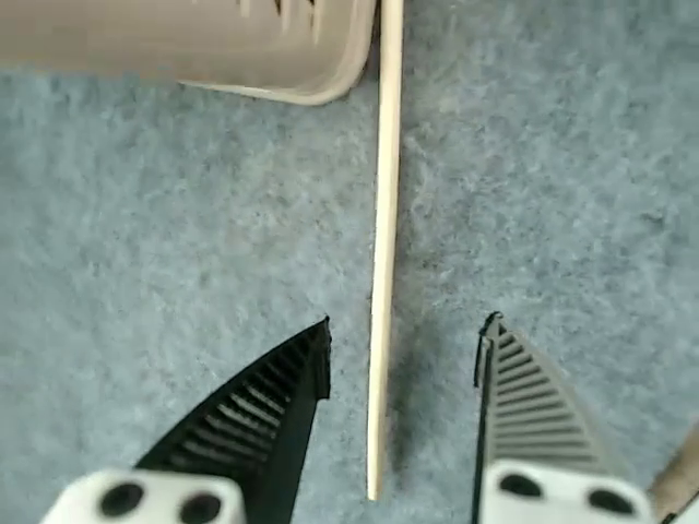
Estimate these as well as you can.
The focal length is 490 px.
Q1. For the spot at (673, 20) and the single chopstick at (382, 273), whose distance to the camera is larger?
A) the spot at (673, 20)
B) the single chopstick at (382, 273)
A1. B

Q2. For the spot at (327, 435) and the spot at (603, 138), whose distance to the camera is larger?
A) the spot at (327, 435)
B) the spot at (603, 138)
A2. A

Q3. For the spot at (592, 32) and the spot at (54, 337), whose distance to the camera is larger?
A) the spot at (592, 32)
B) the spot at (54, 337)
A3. B

